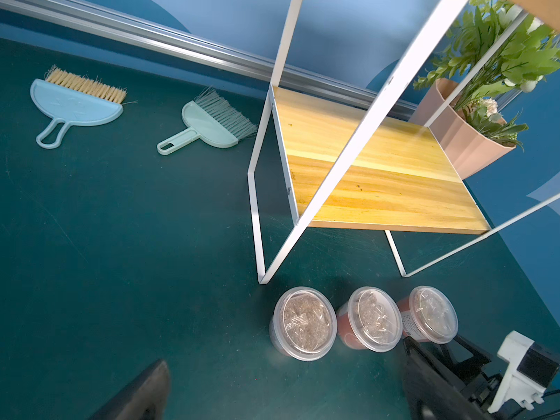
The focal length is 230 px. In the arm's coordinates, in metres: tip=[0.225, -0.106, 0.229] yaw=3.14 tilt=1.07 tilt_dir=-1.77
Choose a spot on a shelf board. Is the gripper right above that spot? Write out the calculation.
Shelf board: pixel (401, 188)
Spot straight below the gripper: (222, 377)
Error right in the image: about 0.173 m
Error up in the image: about 0.181 m
Image right, in the arm's axes = (cos(yaw), sin(yaw)) = (cos(3.14), sin(3.14)) = (-1.000, 0.002)
Image up, in the arm's axes = (-sin(yaw), cos(yaw)) = (-0.002, -1.000)
Move = error right * image right + error up * image up = 0.173 * (-1.000, 0.002) + 0.181 * (-0.002, -1.000) = (-0.173, -0.181) m
Goal = tip + move = (0.225, -0.106) + (-0.173, -0.181) = (0.052, -0.287) m
Length of the move = sqrt((-0.173)^2 + (-0.181)^2) = 0.250 m
Lined up (within 0.02 m)? 0.250 >= 0.02, so no
